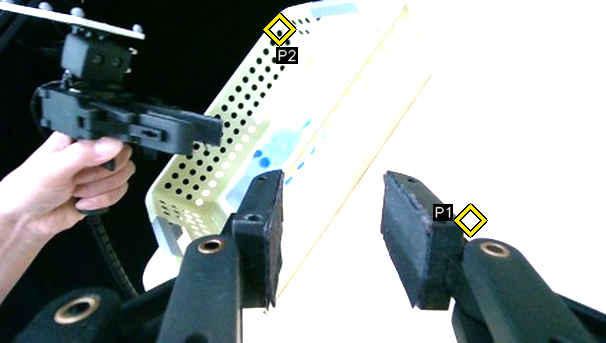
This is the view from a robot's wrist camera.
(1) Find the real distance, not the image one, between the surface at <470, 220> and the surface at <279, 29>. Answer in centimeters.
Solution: 31.8 centimetres
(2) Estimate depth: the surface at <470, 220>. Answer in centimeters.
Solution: 20.8 centimetres
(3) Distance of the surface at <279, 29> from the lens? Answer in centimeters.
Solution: 39.5 centimetres
